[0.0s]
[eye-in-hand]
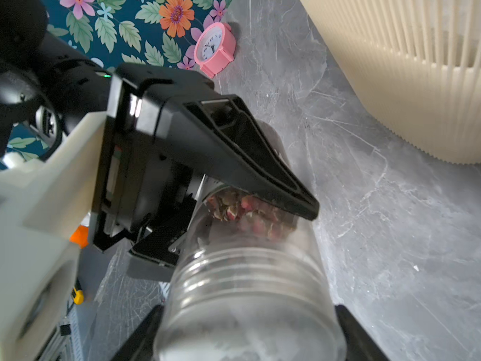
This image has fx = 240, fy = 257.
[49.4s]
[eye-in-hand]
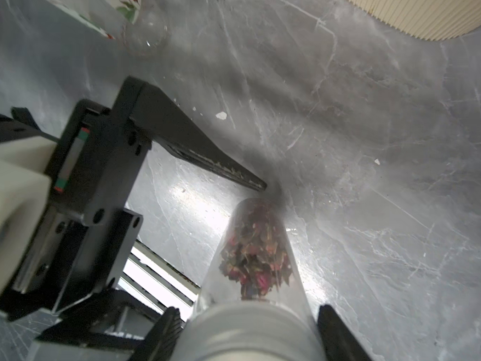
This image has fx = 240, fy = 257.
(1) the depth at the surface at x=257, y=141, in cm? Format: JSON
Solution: {"result_cm": 27.5}
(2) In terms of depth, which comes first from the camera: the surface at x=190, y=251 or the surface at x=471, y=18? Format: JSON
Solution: {"result": "surface at x=471, y=18"}
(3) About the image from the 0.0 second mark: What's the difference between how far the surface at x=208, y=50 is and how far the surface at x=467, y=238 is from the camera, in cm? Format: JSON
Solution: {"result_cm": 33.2}
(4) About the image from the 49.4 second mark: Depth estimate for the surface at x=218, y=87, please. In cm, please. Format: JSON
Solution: {"result_cm": 28.2}
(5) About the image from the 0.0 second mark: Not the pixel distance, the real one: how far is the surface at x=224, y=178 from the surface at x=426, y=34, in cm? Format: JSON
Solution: {"result_cm": 12.6}
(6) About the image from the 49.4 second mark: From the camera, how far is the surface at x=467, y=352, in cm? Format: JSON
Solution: {"result_cm": 23.5}
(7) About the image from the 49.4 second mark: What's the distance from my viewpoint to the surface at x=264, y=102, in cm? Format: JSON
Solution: {"result_cm": 27.0}
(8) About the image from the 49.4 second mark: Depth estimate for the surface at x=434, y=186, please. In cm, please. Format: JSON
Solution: {"result_cm": 23.4}
